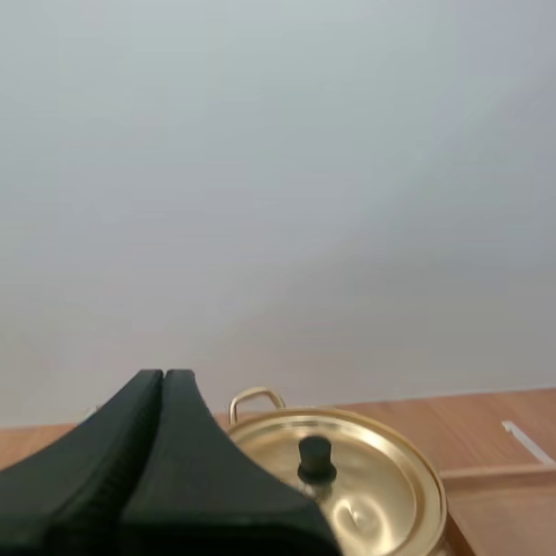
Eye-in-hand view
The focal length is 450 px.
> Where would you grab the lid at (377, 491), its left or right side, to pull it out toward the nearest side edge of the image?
Right.
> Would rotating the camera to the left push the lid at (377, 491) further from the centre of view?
Yes.
